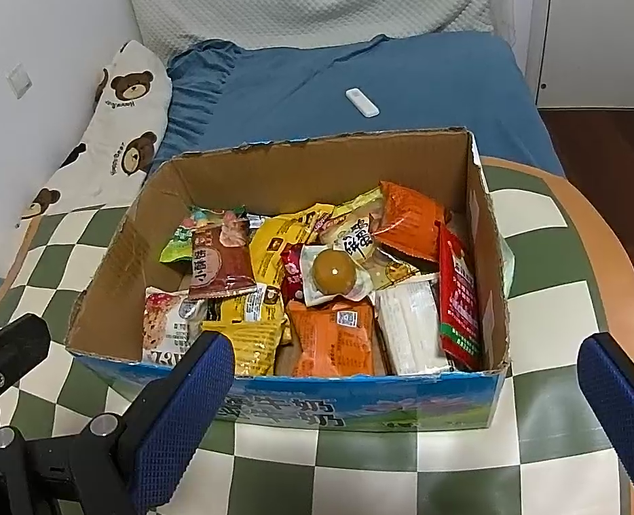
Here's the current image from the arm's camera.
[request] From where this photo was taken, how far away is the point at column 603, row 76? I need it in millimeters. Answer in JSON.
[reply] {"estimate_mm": 1408}
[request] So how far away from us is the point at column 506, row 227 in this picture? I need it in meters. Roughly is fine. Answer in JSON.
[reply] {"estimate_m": 0.37}
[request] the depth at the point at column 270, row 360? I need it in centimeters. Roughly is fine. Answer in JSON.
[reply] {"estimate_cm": 33}
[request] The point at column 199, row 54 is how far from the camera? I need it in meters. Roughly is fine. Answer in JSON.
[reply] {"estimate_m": 1.44}
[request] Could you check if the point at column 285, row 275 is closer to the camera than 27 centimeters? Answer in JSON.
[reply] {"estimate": false}
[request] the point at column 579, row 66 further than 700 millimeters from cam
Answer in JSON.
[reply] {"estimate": true}
